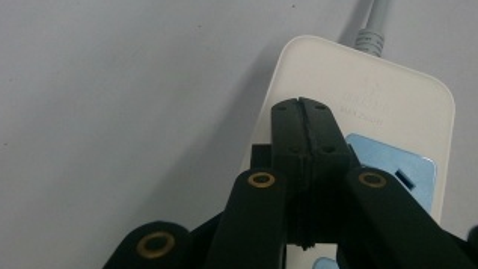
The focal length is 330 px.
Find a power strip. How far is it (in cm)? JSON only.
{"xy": [391, 105], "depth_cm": 12.2}
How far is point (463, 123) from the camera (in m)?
0.155
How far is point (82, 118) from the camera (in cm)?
13.8
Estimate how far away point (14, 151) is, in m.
0.131
